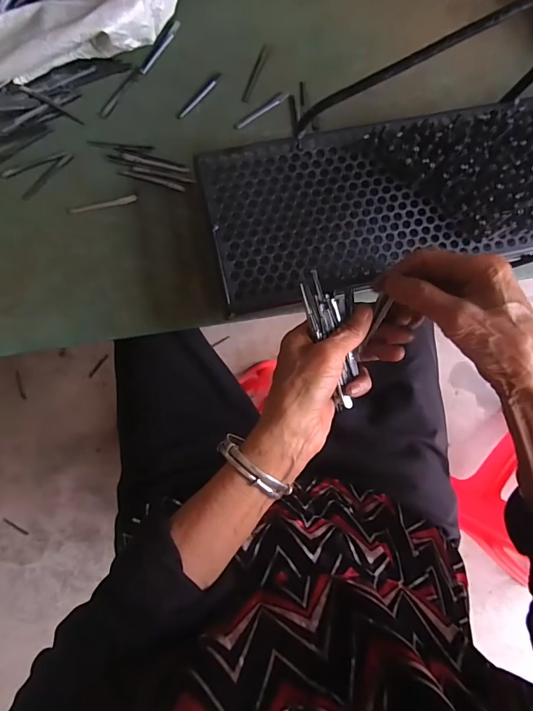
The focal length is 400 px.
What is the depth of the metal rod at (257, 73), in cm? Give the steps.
Endpoints: (268, 45), (242, 102)
True size: about 6.6 cm
Size in the image = sqrt((268 - 242)^2 + (102 - 45)^2) = 63 px
Distance = focal length * true size / size in the image = 400 * 6.6 / 63 = 41.9 cm
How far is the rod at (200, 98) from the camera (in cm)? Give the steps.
Endpoints: (221, 73), (179, 119)
True size: about 6.5 cm
Size in the image = sqrt((221 - 179)^2 + (119 - 73)^2) = 62 px
Distance = focal length * true size / size in the image = 400 * 6.5 / 62 = 41.9 cm
